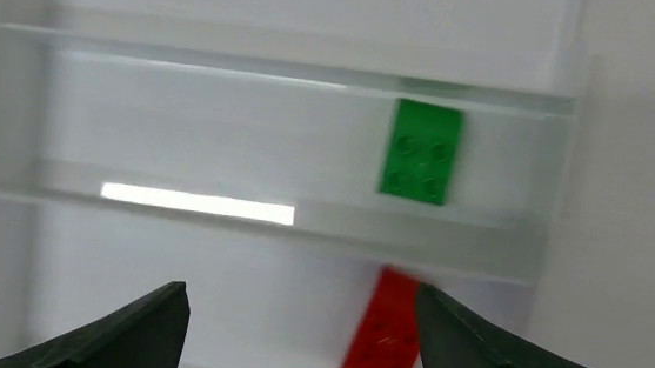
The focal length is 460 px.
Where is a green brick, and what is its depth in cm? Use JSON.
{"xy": [426, 135], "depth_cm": 20.9}
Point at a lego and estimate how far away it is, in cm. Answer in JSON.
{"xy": [383, 350], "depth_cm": 22.1}
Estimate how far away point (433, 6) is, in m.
0.221
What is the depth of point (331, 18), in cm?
22.7
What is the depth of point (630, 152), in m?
0.220
